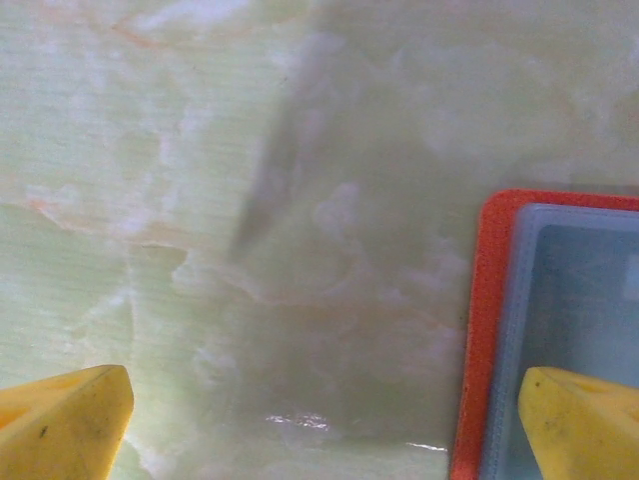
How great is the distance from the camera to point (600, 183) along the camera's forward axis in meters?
0.099

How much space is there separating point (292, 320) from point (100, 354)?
54 millimetres

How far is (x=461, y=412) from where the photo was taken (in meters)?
0.104

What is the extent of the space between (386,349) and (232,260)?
47mm

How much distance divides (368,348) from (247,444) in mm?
43

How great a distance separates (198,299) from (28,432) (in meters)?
0.047

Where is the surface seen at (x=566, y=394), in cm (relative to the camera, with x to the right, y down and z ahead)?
(4.9, 3.1, 7.7)

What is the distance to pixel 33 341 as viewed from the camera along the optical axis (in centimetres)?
10.7

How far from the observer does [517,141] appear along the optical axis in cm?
9.9

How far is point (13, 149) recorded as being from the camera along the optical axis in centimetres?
10.3

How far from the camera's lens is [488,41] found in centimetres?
9.8

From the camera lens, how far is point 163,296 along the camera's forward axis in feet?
0.343

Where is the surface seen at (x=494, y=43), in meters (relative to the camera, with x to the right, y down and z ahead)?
(0.044, -0.049, 0.098)

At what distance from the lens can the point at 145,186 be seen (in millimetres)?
103

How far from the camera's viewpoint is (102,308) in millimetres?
105

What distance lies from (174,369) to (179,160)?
56mm

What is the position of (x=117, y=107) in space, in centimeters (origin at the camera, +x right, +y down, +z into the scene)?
(-5.3, -3.4, 10.2)
